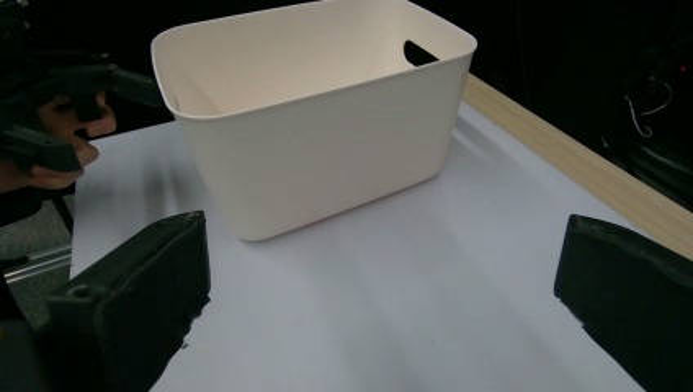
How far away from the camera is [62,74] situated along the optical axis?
0.944 ft

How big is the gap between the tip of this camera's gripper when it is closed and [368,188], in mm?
239

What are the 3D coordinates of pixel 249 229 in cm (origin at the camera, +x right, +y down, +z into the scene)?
(-8.7, 3.0, 32.0)

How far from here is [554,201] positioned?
36.1cm

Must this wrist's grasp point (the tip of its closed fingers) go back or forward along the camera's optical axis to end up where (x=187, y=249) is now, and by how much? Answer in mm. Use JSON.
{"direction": "back", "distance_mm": 35}

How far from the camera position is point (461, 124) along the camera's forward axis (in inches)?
18.20

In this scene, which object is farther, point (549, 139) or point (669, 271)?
point (549, 139)

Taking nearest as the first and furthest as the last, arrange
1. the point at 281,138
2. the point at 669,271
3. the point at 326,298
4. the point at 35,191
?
the point at 669,271
the point at 281,138
the point at 326,298
the point at 35,191

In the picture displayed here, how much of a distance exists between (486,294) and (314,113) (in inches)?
7.94

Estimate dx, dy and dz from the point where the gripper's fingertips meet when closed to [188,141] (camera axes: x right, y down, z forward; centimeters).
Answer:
(-12.2, -4.6, 14.2)

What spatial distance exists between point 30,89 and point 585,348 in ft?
1.526

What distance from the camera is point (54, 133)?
0.319 meters

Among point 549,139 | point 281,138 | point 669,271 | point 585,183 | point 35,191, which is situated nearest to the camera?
point 669,271

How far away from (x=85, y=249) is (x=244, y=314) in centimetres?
19.2

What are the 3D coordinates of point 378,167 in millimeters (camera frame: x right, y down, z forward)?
(31, -27, 336)

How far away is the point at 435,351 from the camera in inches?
10.35

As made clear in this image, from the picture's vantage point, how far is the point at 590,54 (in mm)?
1104

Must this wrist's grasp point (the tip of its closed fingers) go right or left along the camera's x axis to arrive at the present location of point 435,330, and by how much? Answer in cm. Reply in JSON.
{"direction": "right", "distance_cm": 6.1}

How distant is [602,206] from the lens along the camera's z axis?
0.353 meters

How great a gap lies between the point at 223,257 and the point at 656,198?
0.454m

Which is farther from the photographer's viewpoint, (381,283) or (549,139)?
(549,139)

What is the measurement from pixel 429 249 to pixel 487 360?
4.12 inches

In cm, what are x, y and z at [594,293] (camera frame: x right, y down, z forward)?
(5.3, 2.1, 7.5)

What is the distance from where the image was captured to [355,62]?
0.462 meters

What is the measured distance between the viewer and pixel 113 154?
463 millimetres

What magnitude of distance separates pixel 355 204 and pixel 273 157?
4.48 inches

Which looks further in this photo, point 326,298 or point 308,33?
point 308,33
